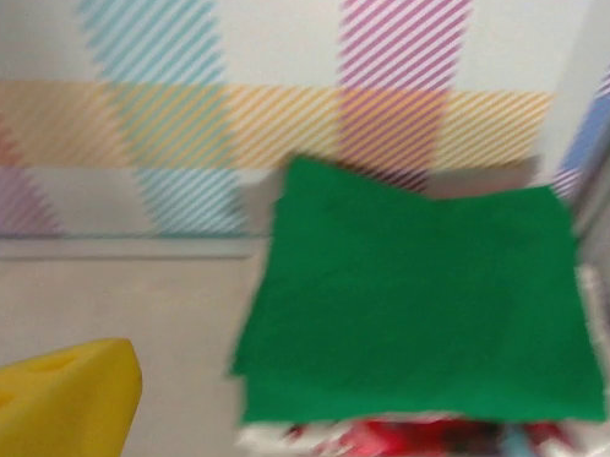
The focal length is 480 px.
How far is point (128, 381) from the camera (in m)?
0.090
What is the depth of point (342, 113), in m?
0.392
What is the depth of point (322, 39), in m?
0.344
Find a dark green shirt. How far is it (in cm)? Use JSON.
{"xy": [414, 289], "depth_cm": 35.0}
